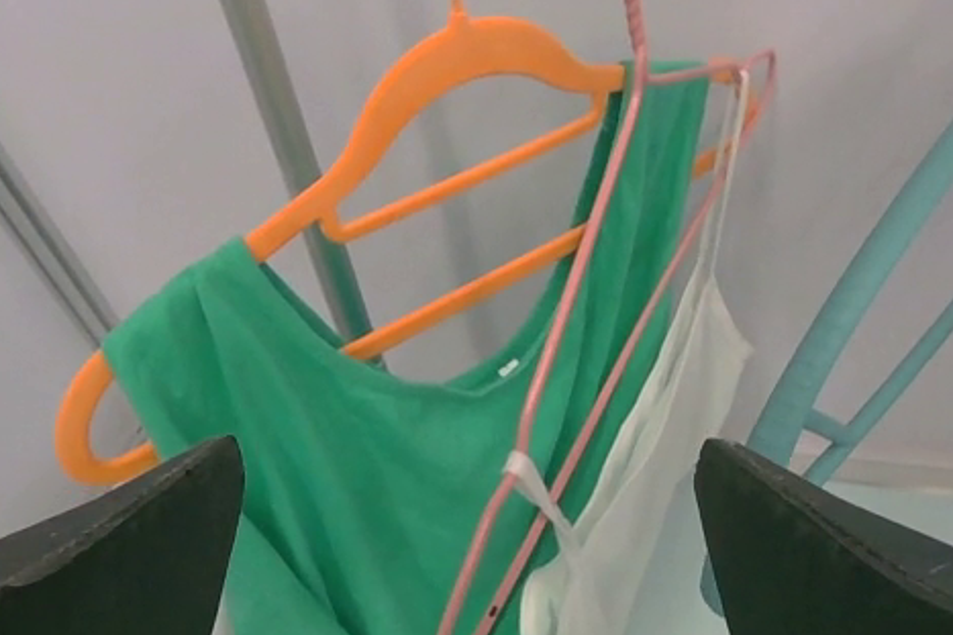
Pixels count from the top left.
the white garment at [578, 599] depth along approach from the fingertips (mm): 66
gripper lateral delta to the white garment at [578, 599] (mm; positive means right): 50
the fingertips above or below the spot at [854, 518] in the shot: above
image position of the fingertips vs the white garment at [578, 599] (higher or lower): higher
